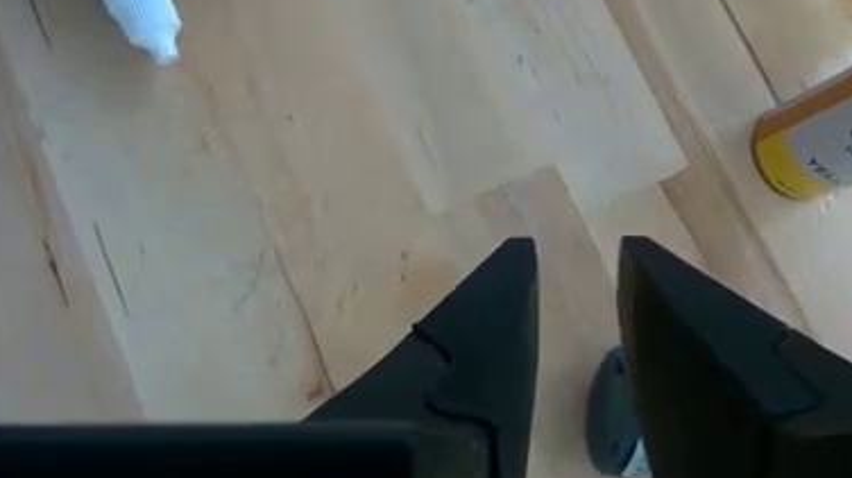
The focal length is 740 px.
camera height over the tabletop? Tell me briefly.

The camera is at 220 millimeters.

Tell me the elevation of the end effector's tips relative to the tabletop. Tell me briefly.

The drop is 116 millimeters.

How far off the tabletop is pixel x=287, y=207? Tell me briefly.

Its height is 0 millimeters.

